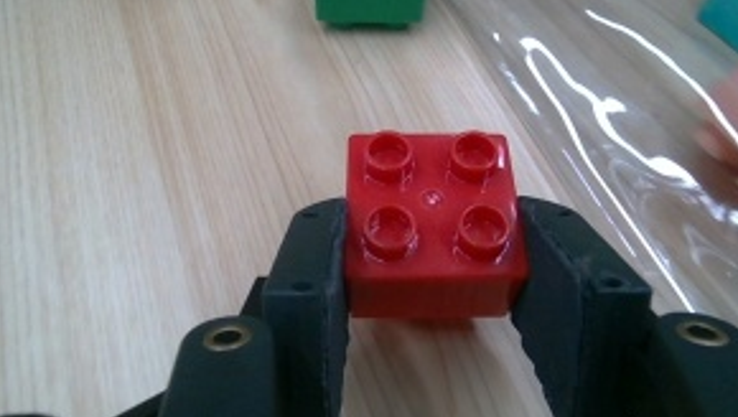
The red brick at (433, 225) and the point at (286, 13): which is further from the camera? The point at (286, 13)
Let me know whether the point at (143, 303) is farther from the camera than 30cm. No
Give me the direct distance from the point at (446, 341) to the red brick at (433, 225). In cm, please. 3.7cm
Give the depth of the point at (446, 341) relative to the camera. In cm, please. 11.7cm
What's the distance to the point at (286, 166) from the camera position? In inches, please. 5.5in
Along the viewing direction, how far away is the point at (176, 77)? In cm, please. 15.7cm
